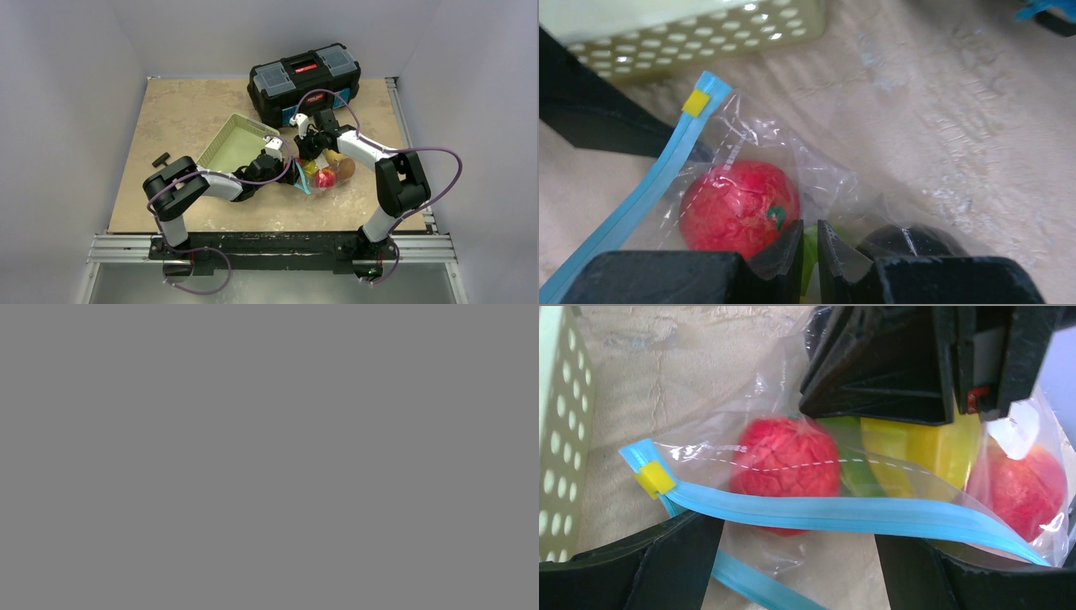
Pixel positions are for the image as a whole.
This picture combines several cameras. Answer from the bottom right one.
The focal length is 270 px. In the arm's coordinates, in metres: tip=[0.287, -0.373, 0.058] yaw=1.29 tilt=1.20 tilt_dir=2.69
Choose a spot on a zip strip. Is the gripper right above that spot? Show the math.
Zip strip: at (824, 512)
Going straight down, the gripper lands at: (797, 504)
Error right in the image ~ -0.010 m, ignoring height (the point only appears right of the landing spot because of the viewpoint)
Error up in the image ~ -0.011 m
Image right, in the arm's axes = (cos(yaw), sin(yaw)) = (cos(1.29), sin(1.29)) = (0.277, 0.961)
Image up, in the arm's axes = (-sin(yaw), cos(yaw)) = (-0.961, 0.277)
Move = error right * image right + error up * image up = -0.010 * (0.277, 0.961) + (-0.011) * (-0.961, 0.277) = (0.008, -0.013) m
Goal = tip + move = (0.287, -0.373) + (0.008, -0.013) = (0.295, -0.386) m
Length of the move = sqrt(0.008**2 + (-0.013)**2) = 0.015 m
Lined up (within 0.02 m)? 0.015 < 0.02, so yes
